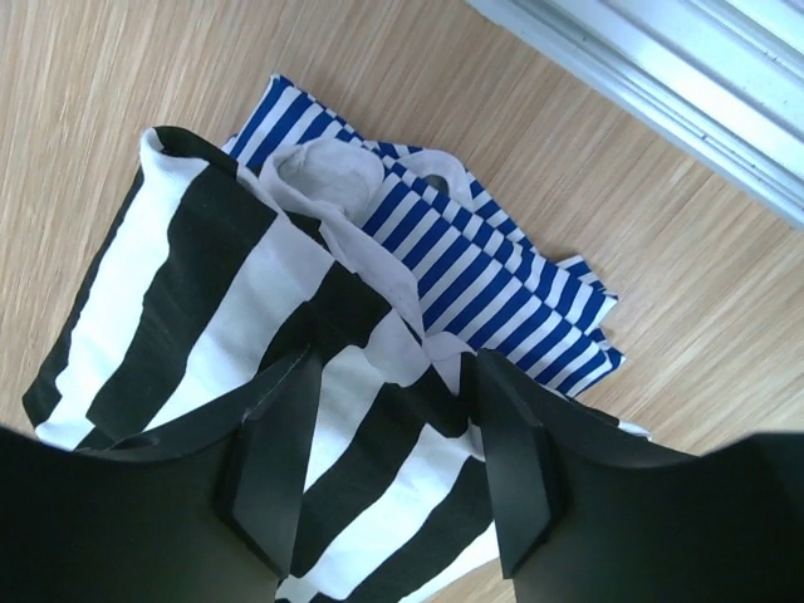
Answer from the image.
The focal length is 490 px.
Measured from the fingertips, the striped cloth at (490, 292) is 0.050 m away.
